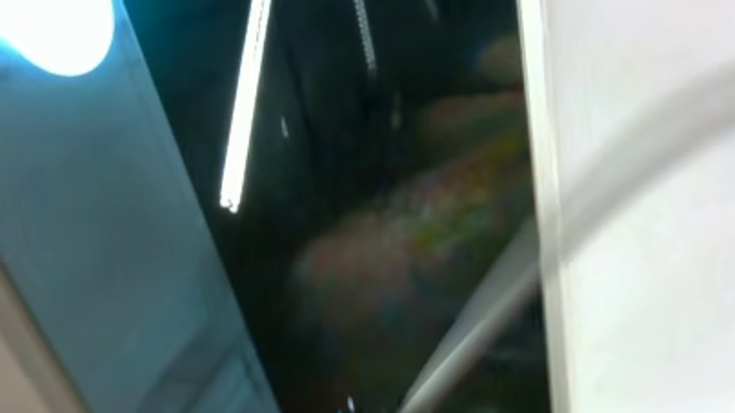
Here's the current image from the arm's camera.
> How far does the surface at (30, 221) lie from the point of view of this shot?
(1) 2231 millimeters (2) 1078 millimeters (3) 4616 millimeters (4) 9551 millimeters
(2)
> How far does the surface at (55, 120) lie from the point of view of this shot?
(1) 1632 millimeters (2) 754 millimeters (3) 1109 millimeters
(3)
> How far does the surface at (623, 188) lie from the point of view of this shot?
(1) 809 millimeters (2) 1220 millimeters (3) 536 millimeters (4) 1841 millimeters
(3)
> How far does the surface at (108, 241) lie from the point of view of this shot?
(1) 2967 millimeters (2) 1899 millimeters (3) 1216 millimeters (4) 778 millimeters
(3)
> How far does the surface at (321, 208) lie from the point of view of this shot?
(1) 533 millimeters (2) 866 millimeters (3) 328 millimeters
(2)
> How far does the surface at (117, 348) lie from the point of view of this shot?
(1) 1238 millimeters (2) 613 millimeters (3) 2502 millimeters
(1)
